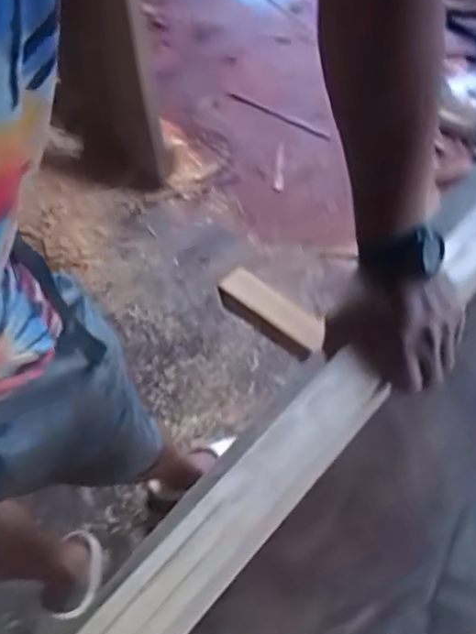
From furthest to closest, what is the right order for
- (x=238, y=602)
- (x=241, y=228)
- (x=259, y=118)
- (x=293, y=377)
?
(x=259, y=118) → (x=241, y=228) → (x=293, y=377) → (x=238, y=602)

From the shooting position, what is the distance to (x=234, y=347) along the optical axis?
1467 millimetres

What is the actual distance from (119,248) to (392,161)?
1.33 meters

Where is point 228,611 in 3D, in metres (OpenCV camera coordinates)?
(-0.007, 0.237, 0.466)

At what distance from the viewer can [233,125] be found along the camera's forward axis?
205.4cm

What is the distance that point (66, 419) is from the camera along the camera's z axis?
0.57m

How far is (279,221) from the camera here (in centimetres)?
175.0

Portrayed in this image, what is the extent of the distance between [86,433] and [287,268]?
1116mm

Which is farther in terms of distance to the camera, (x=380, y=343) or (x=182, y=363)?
(x=182, y=363)

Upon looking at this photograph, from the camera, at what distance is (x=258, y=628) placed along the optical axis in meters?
0.46

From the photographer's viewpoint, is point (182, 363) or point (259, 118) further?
point (259, 118)

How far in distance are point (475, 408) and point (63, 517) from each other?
91.8 centimetres

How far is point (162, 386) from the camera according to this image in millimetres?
1421

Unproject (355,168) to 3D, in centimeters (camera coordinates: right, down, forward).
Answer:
(9.5, -12.1, 46.0)

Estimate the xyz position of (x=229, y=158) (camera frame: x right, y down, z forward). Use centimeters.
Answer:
(-2.5, -51.8, 187.7)

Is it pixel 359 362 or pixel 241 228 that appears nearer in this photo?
pixel 359 362

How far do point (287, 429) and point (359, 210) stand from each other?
0.19 m

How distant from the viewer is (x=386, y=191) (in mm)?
438

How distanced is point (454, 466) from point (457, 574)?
0.330 ft

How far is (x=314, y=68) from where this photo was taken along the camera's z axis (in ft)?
7.40

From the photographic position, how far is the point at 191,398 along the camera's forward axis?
1.40m

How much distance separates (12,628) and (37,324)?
90.0 centimetres

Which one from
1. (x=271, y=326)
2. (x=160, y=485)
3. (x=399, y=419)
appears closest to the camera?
(x=399, y=419)
